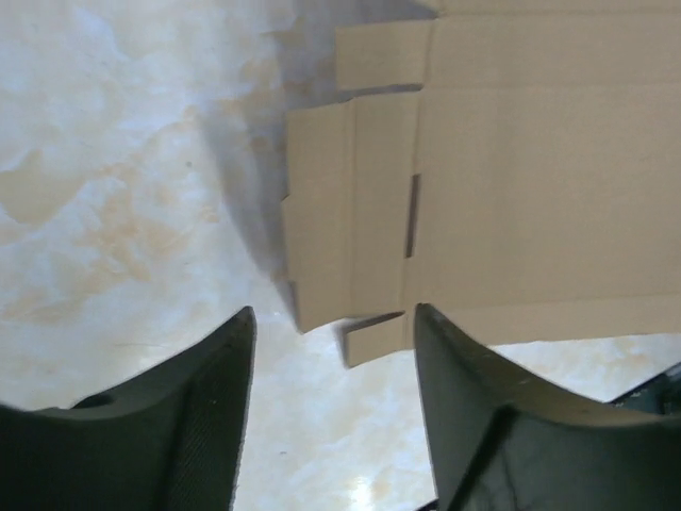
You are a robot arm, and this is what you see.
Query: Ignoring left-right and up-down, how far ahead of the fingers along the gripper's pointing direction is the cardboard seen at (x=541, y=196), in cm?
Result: Estimated 9.6 cm.
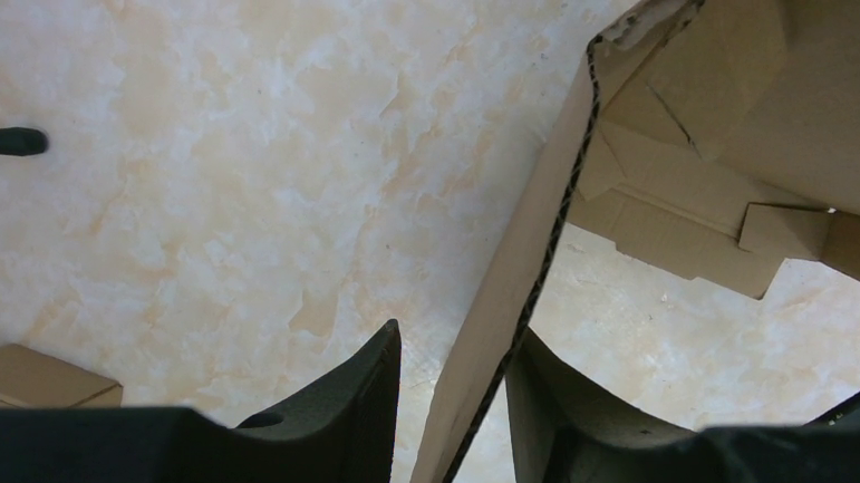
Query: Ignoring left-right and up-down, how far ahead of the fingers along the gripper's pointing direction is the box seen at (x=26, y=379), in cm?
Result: Estimated 7.0 cm.
